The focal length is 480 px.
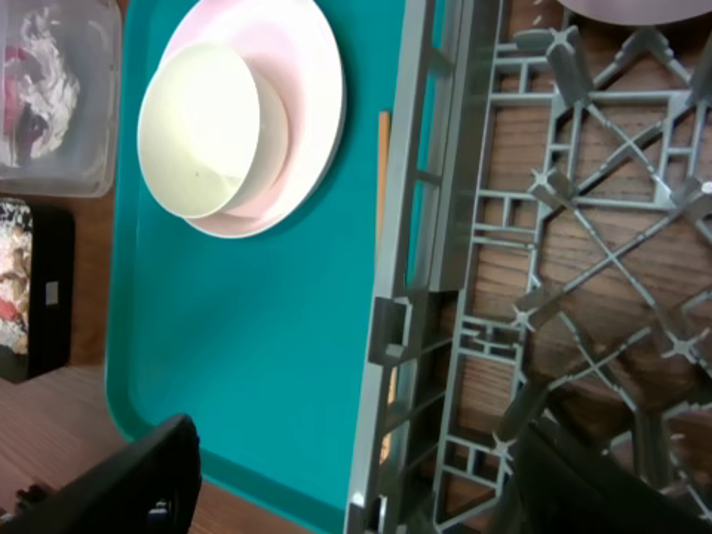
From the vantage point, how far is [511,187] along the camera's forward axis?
0.272 meters

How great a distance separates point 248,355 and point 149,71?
266 mm

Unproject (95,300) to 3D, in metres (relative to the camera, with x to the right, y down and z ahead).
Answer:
(-0.258, 0.033, 0.475)

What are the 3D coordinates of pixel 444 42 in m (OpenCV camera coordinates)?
(0.042, -0.106, 0.226)

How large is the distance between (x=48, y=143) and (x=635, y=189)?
0.464 metres

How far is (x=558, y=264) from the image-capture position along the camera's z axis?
0.260m

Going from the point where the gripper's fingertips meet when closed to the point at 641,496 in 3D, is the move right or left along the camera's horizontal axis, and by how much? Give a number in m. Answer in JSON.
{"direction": "right", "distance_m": 0.037}

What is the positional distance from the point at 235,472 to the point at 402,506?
17.8cm

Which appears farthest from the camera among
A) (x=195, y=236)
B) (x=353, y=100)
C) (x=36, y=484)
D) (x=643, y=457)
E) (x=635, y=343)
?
(x=36, y=484)

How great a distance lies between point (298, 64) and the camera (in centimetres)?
33.5

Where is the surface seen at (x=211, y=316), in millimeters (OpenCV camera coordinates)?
(-118, 40, 393)

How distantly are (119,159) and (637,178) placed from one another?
402 mm

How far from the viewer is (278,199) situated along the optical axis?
34.5 centimetres

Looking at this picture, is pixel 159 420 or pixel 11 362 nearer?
pixel 159 420

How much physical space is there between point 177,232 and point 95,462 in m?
0.261

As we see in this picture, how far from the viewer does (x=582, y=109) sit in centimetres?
23.9

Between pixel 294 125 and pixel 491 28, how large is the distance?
147 millimetres

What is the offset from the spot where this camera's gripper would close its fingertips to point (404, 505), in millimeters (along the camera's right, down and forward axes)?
(25, 92, 160)

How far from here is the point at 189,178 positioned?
0.375 meters

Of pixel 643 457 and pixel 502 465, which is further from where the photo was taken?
pixel 502 465

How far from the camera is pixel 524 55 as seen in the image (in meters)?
0.258

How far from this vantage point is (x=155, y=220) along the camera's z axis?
42.4 cm

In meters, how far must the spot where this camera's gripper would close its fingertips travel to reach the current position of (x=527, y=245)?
0.176

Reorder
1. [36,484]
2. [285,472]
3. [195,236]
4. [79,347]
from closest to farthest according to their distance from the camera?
[285,472], [195,236], [79,347], [36,484]

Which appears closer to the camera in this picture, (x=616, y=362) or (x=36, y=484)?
(x=616, y=362)

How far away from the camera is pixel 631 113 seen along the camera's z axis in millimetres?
235

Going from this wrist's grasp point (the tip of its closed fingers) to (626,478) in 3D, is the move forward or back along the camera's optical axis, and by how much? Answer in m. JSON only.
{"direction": "back", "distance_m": 0.028}
